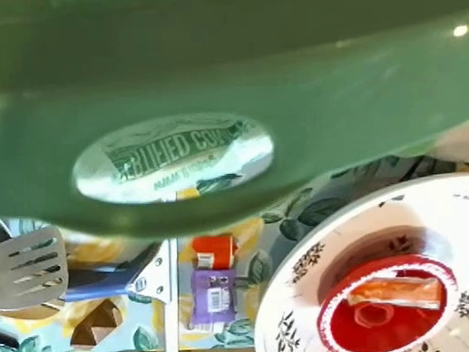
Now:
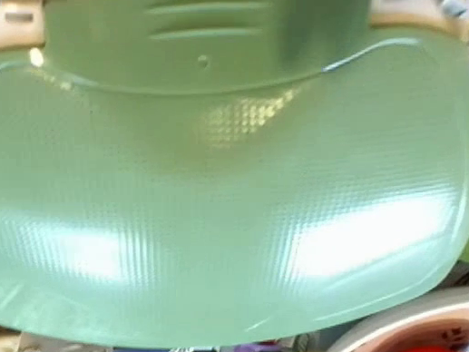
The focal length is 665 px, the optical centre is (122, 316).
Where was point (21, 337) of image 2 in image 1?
out of view
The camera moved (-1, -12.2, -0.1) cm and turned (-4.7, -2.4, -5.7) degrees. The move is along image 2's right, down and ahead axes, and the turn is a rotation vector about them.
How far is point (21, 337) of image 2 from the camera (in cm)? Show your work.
Same point in image 1: out of view, so can't triangulate
Estimated depth ≈ 60.8 cm
